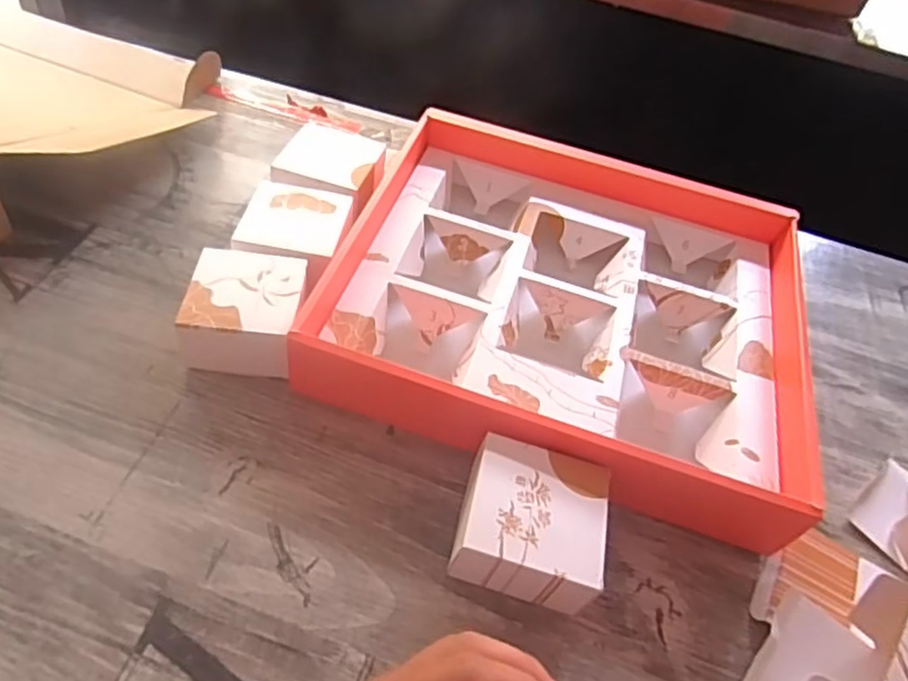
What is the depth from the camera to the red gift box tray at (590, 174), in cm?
56.5
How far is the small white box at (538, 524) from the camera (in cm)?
43.6
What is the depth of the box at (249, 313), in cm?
52.1
